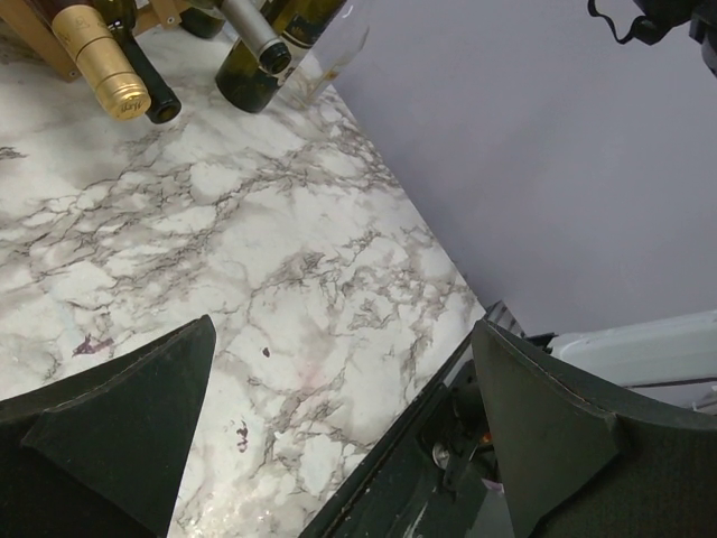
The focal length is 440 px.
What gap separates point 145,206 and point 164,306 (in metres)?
0.10

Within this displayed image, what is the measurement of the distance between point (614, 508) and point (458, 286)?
2.287 feet

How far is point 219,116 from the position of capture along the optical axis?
541 mm

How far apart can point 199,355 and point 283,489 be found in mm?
272

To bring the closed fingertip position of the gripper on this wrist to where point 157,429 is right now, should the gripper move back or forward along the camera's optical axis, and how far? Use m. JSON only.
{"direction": "back", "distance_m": 0.041}

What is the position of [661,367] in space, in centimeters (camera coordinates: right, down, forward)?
(27.9, 8.6, 40.5)

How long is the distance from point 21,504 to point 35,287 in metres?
0.30

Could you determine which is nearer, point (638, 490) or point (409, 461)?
point (638, 490)

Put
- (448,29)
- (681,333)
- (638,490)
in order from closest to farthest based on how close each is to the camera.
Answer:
(638,490), (681,333), (448,29)

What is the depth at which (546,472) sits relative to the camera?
92 millimetres

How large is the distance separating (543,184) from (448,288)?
0.762 ft

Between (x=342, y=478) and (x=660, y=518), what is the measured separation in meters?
0.38

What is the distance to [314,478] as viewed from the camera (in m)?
0.39

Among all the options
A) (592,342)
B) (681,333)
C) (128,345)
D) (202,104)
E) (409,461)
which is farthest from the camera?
(202,104)

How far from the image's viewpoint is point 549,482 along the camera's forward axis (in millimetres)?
90

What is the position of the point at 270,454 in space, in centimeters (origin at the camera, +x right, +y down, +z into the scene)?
(-7.7, 15.1, 36.8)

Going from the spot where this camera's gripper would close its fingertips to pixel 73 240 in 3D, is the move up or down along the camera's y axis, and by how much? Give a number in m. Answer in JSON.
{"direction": "up", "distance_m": 0.046}

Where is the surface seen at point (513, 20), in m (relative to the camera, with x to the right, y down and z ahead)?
(0.233, -0.391, 0.670)

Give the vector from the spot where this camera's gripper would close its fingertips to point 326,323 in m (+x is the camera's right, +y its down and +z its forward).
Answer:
(-0.033, 0.036, 0.342)

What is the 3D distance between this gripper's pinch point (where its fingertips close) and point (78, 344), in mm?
255

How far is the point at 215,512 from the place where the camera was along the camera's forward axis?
1.039 feet

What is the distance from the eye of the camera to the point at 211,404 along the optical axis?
1.163 feet

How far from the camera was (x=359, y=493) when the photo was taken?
41.0 cm

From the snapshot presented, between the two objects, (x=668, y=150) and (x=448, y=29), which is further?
(x=448, y=29)

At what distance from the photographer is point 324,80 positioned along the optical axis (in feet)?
2.14

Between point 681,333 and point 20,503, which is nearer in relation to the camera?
point 20,503

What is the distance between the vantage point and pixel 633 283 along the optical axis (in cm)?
69.9
